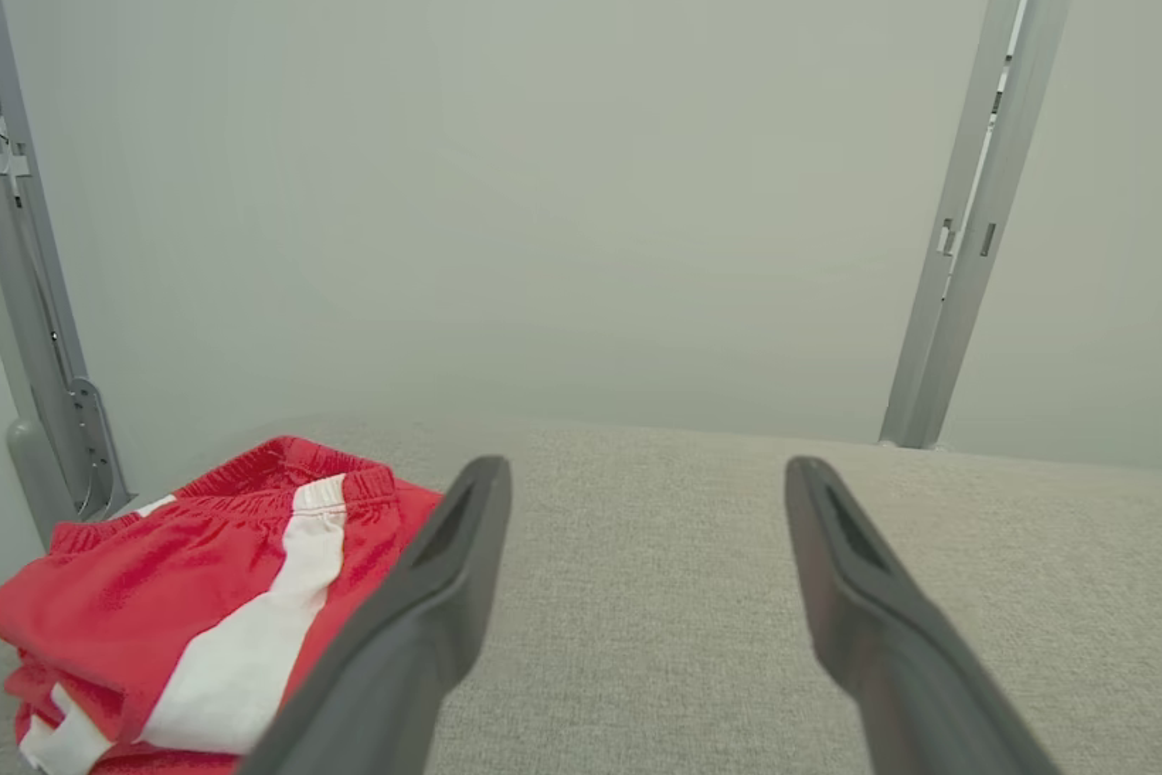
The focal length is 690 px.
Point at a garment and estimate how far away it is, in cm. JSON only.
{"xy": [179, 609], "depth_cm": 24.9}
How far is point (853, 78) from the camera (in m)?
0.668
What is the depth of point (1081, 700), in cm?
28.9
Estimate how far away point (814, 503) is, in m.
0.094
